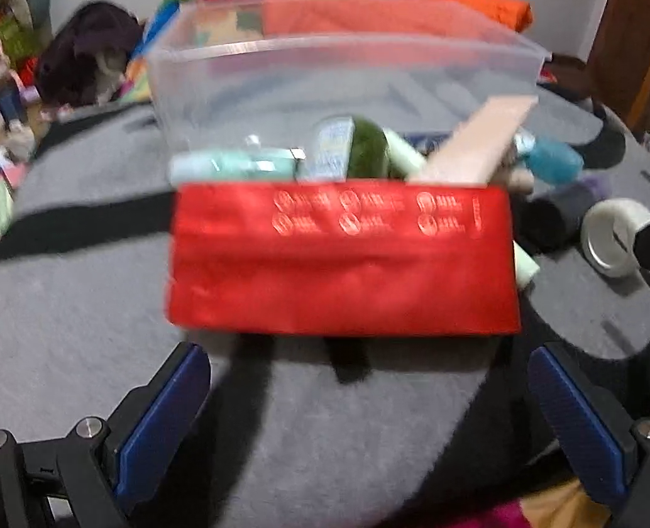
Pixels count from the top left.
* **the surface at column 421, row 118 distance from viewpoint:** 235 millimetres
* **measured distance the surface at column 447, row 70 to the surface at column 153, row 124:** 206 millimetres
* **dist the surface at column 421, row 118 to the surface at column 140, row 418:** 231 millimetres
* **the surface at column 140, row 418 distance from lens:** 76 millimetres
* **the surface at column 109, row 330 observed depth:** 145 millimetres
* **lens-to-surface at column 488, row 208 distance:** 130 millimetres
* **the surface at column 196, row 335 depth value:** 145 millimetres
